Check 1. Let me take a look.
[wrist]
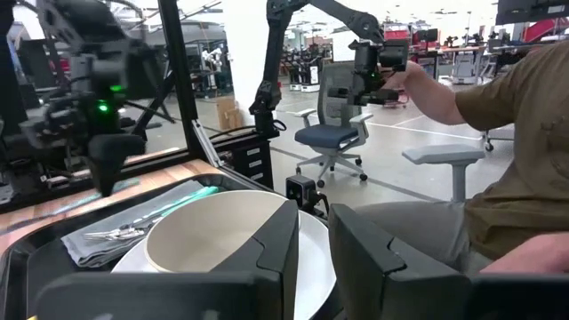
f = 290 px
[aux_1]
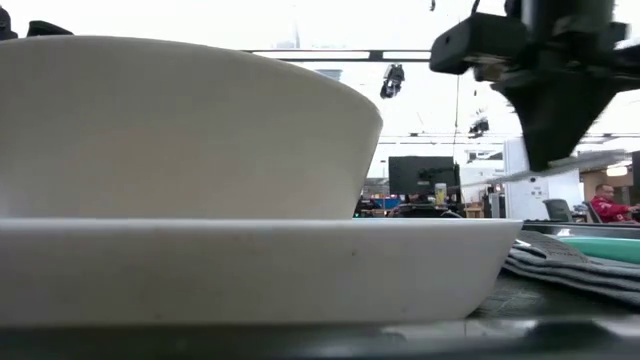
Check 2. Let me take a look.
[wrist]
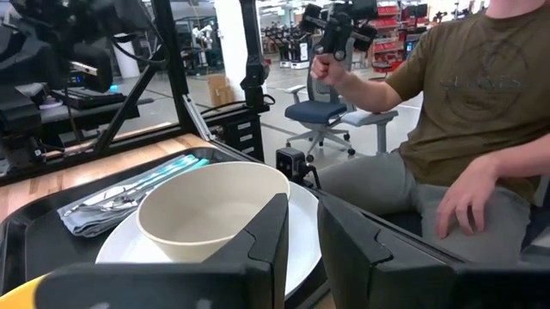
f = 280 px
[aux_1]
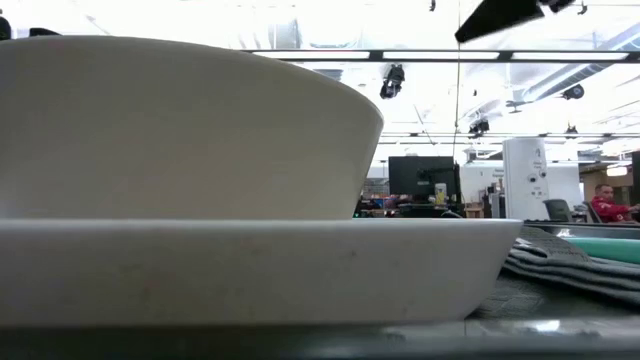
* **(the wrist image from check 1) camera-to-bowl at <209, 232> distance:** 392 millimeters
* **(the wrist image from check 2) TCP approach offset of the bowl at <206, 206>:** 247 millimeters
